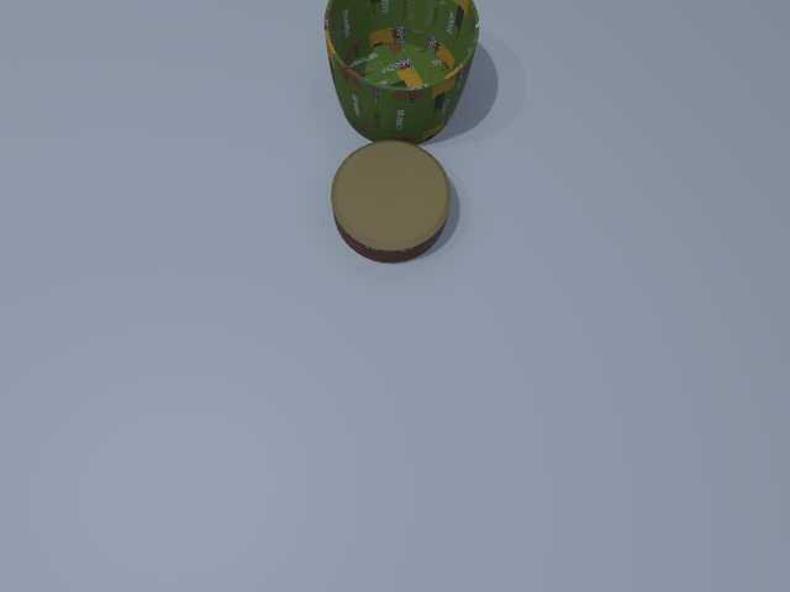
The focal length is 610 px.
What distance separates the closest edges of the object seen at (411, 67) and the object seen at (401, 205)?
approx. 0.008 meters
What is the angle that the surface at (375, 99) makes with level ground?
approx. 89 degrees
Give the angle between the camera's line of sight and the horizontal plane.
approx. 74 degrees
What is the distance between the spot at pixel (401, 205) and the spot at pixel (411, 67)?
approx. 0.137 meters
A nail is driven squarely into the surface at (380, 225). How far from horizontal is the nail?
approx. 90 degrees
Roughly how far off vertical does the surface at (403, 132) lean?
approx. 6 degrees
